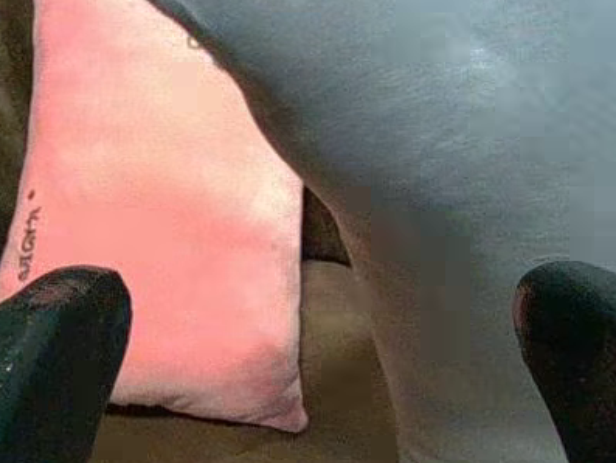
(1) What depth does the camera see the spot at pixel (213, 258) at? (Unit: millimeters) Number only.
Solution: 494
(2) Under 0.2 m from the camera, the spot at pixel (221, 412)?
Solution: No
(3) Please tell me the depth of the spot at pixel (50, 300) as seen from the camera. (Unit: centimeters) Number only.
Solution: 7.8
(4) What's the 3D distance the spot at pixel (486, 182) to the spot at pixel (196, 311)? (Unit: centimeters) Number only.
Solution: 33.5
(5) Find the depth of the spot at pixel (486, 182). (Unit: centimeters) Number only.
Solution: 18.7
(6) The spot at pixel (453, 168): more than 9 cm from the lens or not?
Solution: Yes
